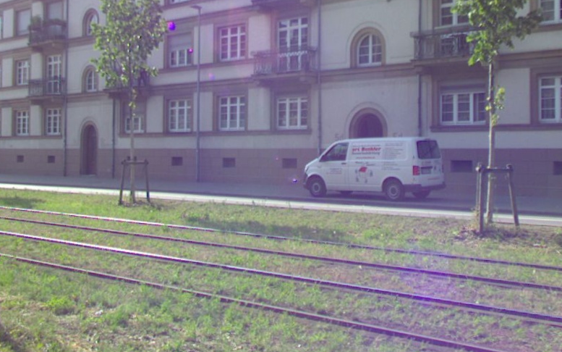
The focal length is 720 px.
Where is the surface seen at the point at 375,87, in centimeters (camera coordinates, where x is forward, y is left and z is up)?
(2804, -366, 335)

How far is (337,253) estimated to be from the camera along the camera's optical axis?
12404 millimetres

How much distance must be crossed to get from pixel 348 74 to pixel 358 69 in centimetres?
42

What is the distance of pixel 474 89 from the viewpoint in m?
25.6

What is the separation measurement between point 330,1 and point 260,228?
15.2 metres

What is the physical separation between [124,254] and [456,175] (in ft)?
53.8

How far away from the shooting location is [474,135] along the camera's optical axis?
83.4 feet

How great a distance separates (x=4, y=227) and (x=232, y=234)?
20.4ft

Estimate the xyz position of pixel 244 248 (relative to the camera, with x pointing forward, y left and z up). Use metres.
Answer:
(13.16, 0.68, -1.26)

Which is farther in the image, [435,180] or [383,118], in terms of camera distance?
[383,118]

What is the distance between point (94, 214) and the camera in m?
20.6

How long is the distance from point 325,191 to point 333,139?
555cm

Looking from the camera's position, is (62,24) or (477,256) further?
(62,24)

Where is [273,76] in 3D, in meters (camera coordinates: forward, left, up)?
(31.38, 0.35, 4.23)

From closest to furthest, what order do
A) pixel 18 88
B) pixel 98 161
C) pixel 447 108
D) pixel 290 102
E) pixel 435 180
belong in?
pixel 435 180
pixel 447 108
pixel 290 102
pixel 98 161
pixel 18 88

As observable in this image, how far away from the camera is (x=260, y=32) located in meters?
31.9

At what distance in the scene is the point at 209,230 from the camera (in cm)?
1628

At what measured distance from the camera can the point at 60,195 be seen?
36454mm

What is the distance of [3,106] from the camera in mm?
46566

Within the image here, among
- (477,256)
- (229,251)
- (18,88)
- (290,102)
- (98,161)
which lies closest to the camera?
(477,256)

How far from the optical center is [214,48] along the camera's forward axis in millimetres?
33734

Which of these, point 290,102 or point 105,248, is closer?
point 105,248

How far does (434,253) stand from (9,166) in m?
39.6
